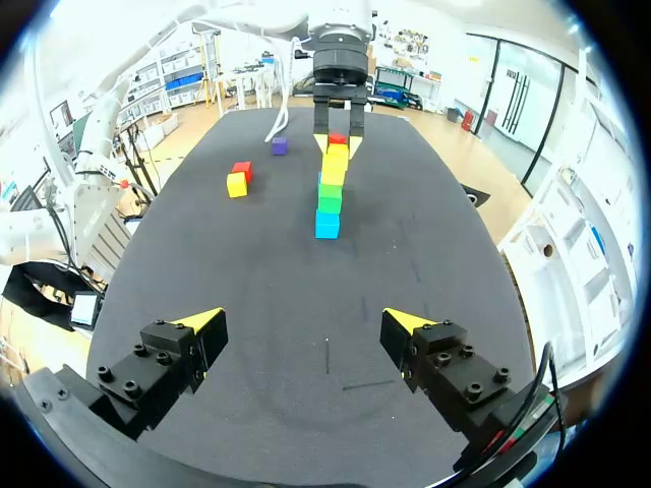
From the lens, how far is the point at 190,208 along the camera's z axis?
334 mm

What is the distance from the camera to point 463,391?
3.6 centimetres

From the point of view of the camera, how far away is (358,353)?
0.20m

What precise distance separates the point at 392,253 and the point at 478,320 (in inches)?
6.60

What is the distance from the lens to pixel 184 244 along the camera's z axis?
11.25 inches

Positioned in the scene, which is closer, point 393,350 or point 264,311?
point 393,350

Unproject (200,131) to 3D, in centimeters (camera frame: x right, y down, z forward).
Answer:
(-147.3, -140.6, 234.3)

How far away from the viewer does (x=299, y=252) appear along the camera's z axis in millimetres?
285

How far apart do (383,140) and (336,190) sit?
36.3 cm

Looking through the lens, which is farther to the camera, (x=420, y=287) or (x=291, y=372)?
(x=420, y=287)

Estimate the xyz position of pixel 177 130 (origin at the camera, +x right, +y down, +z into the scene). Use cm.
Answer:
(-200.9, -159.8, 247.6)

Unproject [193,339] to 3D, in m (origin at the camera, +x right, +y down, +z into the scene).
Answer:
(-0.046, 0.040, 0.067)

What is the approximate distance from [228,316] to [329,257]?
0.483 feet

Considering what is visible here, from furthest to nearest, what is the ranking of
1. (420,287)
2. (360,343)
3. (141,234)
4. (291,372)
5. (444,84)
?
(444,84) > (141,234) > (420,287) > (360,343) > (291,372)

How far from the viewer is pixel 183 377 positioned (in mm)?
53

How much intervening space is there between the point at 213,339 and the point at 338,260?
0.21 meters

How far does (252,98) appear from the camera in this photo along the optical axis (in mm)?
3192

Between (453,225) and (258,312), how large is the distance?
0.35 meters

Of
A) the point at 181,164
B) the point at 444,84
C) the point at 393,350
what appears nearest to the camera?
the point at 393,350

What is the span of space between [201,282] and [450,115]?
511.9 cm

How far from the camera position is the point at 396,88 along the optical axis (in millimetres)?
3129

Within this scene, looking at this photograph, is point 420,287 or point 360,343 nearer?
point 360,343

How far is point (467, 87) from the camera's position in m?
2.82
